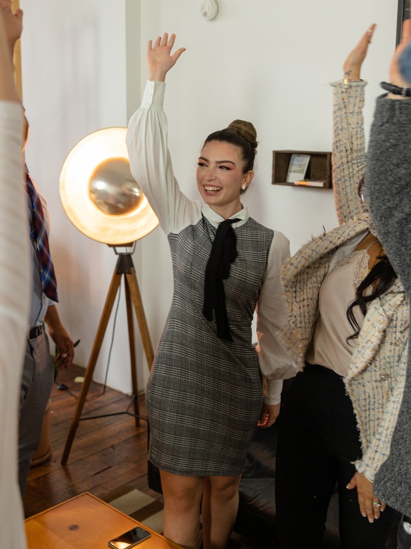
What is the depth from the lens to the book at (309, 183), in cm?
267.6
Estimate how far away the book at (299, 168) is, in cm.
276.0
